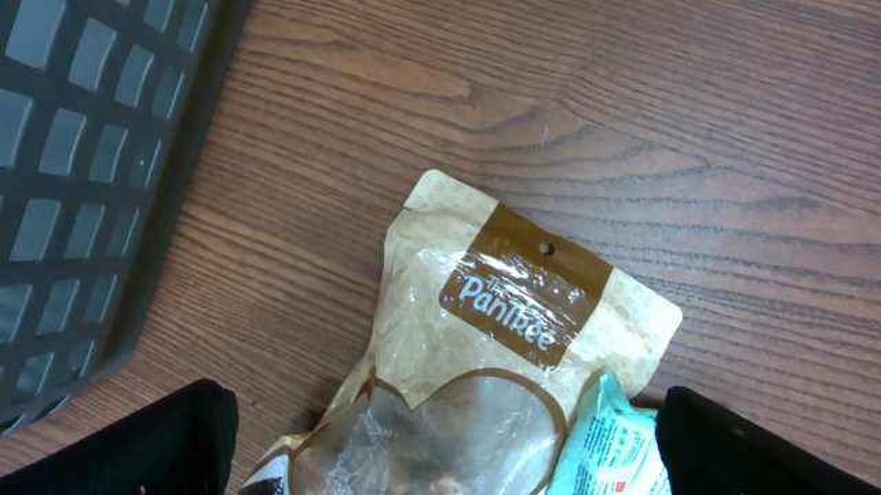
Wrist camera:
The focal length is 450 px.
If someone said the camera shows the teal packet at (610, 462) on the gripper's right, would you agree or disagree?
agree
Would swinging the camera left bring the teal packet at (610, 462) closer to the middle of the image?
no
